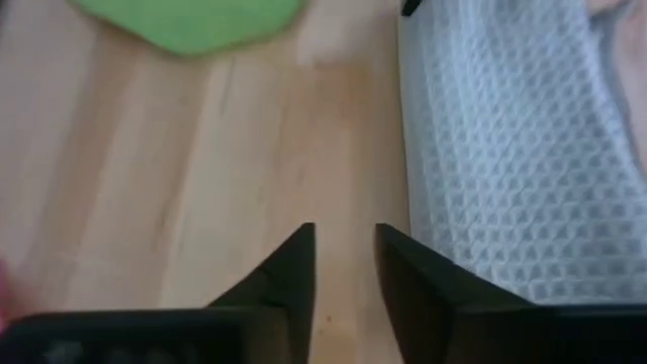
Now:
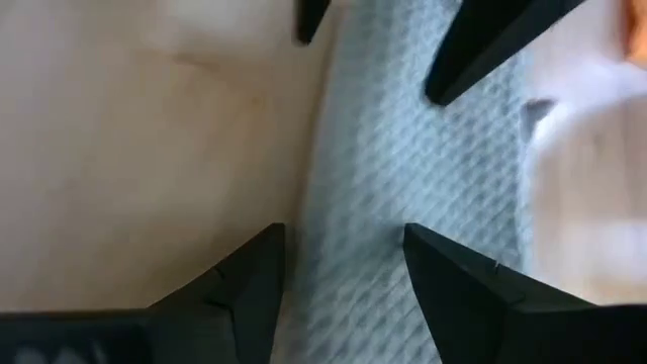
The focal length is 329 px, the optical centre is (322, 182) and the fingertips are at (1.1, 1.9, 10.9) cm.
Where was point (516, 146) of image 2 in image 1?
[581, 53]
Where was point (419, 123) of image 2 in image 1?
[477, 69]
